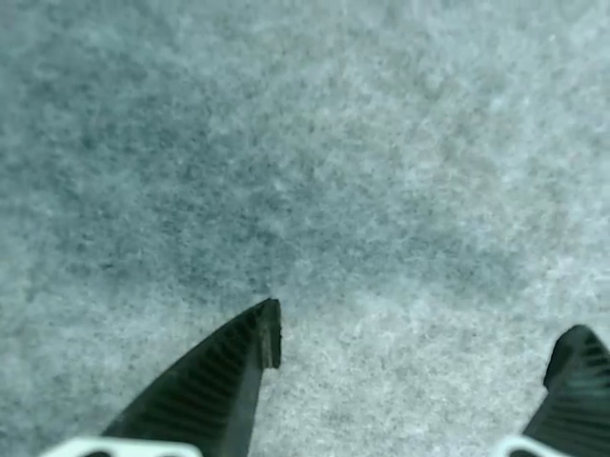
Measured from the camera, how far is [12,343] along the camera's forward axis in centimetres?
12.3

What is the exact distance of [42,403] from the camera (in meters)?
0.127

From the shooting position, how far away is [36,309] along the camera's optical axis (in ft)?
0.398

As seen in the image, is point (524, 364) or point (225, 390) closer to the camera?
point (225, 390)

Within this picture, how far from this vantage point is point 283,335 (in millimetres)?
125

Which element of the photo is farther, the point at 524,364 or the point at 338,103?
the point at 524,364

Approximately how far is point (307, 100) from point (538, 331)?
96mm

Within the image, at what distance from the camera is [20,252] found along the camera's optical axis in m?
0.118

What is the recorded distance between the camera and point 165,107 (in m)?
0.110

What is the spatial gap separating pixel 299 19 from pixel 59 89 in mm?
63

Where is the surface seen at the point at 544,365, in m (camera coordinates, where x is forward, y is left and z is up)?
(0.132, -0.070, -0.042)

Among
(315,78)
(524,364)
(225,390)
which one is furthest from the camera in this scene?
(524,364)

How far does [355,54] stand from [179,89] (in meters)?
0.045

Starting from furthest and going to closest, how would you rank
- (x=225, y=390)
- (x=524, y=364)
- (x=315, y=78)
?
1. (x=524, y=364)
2. (x=315, y=78)
3. (x=225, y=390)

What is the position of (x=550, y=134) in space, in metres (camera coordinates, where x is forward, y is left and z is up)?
(0.116, -0.063, 0.025)

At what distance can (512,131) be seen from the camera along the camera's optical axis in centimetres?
11.5

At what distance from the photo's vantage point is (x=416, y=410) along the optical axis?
13.3 centimetres

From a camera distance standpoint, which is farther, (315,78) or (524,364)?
(524,364)

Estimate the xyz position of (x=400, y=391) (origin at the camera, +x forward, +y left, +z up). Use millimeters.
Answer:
(131, -26, -50)

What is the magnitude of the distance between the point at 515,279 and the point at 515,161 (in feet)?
0.112

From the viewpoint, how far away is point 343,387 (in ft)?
0.426

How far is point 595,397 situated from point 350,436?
0.076 m
